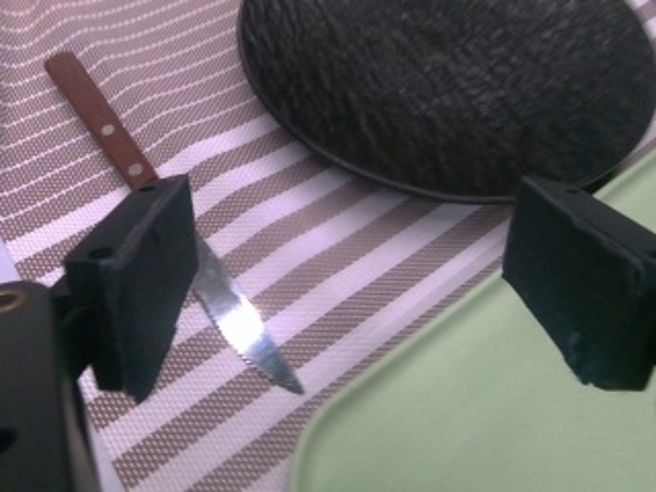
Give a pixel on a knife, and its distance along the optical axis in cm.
column 234, row 316, 17 cm

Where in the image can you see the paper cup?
No paper cup in view, so I can't say.

